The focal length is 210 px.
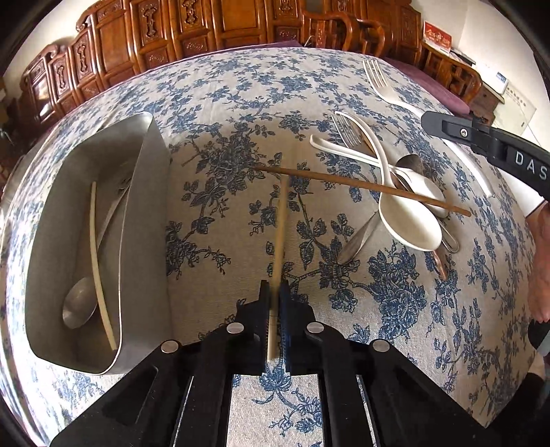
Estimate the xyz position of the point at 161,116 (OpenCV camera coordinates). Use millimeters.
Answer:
(-160, -167, 233)

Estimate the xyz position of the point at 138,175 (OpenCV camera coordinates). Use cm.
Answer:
(-8.7, -3.8, 11.1)

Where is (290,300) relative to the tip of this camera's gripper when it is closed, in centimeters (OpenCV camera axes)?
(0.8, -0.2, -2.9)

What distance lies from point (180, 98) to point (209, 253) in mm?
272

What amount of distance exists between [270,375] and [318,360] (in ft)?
0.190

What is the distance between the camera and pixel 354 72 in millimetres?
313

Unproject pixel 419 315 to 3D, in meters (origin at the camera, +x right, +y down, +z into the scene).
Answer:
(0.104, 0.058, 0.118)

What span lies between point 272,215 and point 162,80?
1.391 feet

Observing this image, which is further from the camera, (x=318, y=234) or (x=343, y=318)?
(x=318, y=234)

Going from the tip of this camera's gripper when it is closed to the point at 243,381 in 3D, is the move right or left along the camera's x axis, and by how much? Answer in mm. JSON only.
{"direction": "left", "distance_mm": 18}

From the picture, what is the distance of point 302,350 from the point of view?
0.232 ft

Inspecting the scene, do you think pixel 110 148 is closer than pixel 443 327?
No

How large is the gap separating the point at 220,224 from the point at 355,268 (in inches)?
3.99

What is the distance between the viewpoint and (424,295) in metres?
0.124

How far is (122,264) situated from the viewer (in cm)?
8.1

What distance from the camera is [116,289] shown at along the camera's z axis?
0.126 m

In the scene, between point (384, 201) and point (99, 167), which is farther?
point (99, 167)

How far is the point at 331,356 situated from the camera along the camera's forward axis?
0.061 m

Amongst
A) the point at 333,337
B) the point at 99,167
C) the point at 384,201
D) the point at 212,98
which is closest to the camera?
the point at 333,337

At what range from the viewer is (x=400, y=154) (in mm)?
192

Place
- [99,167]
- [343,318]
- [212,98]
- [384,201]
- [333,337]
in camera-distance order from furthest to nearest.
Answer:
[212,98] → [99,167] → [384,201] → [343,318] → [333,337]

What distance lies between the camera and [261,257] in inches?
5.52

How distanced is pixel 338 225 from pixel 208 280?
0.329ft

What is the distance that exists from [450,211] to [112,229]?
0.323m

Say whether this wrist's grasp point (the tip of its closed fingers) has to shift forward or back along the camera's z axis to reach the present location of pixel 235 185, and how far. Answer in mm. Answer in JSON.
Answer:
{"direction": "forward", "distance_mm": 38}

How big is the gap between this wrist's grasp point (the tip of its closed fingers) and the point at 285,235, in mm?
38

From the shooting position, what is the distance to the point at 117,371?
0.065 metres
